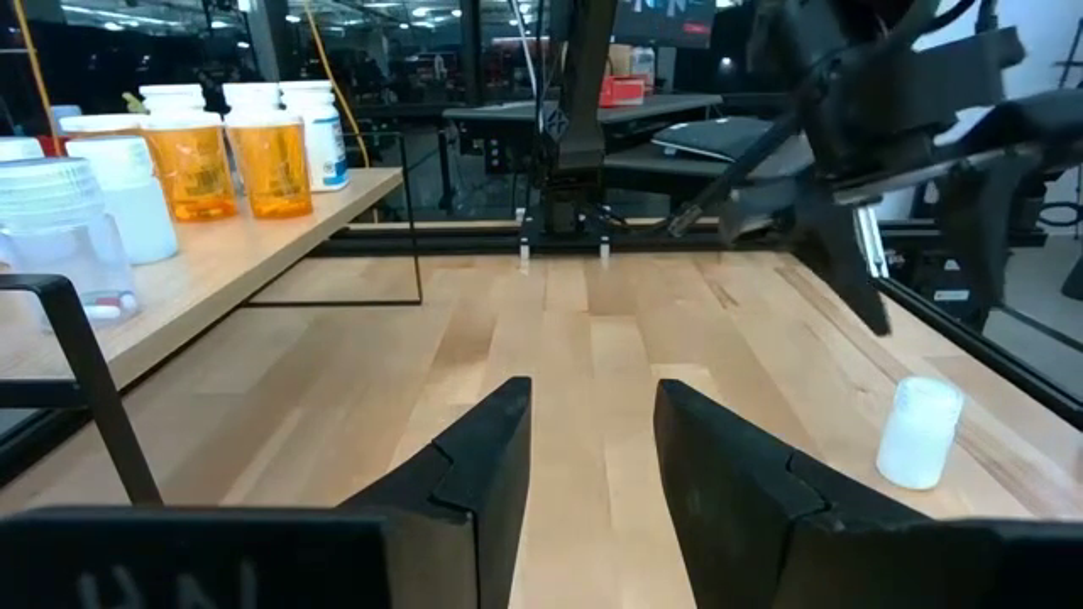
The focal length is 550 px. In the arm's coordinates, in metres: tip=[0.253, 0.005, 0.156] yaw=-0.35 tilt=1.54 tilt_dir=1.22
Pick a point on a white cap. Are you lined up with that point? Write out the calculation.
White cap: pixel (119, 154)
Spot straight below the gripper: below the picture
Error right in the picture ≈ -0.219 m
Error up in the picture ≈ 0.181 m
Picture right, in the arm's axes = (cos(yaw), sin(yaw)) = (cos(-0.35), sin(-0.35)) = (0.939, -0.343)
Picture up, in the arm's axes = (-sin(yaw), cos(yaw)) = (0.343, 0.939)
Move = error right × picture right + error up × picture up = -0.219 × (0.939, -0.343) + 0.181 × (0.343, 0.939) = (-0.144, 0.245) m
Goal = tip + move = (0.253, 0.005) + (-0.144, 0.245) = (0.109, 0.250) m
Length of the move = √((-0.144)² + 0.245²) = 0.284 m
Lined up (within 0.02 m)? 0.284 ≥ 0.02, so no
